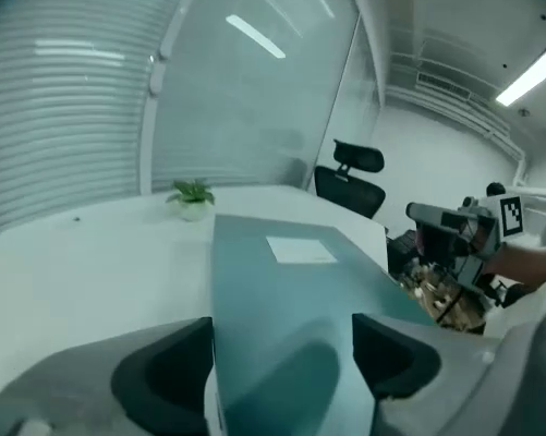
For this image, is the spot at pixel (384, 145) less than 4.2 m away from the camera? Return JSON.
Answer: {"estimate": true}
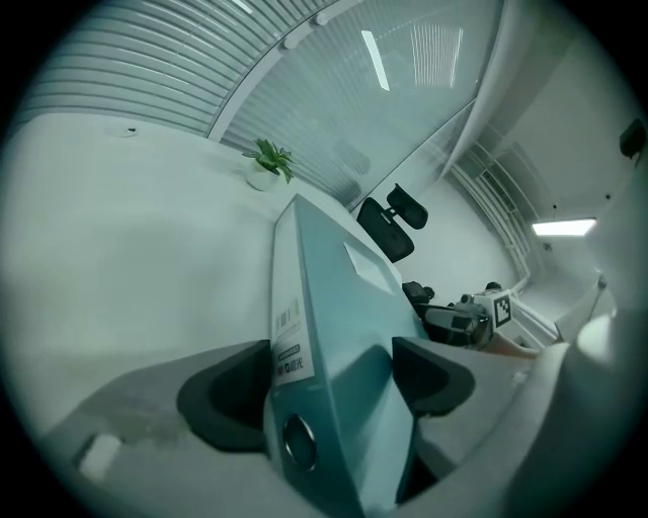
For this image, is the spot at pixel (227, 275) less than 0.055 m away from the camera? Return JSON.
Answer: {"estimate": false}
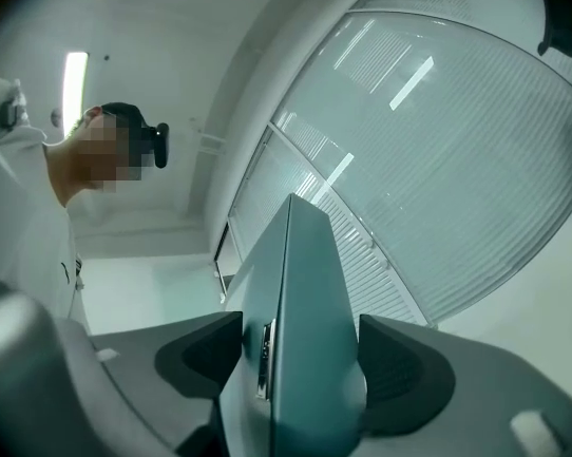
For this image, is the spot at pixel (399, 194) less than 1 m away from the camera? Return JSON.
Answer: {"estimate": true}
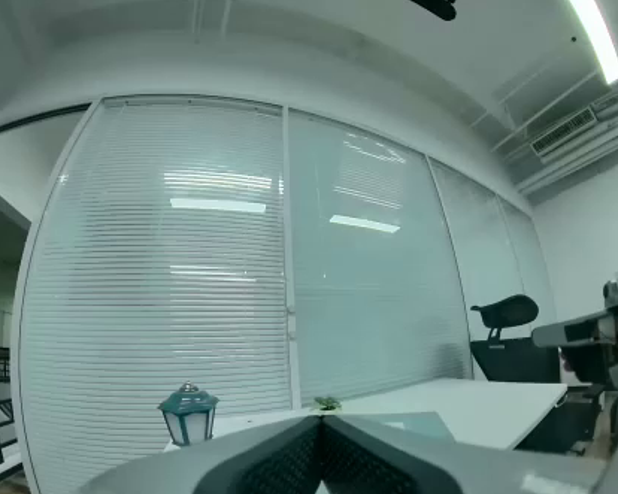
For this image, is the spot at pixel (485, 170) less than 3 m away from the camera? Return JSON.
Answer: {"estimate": true}
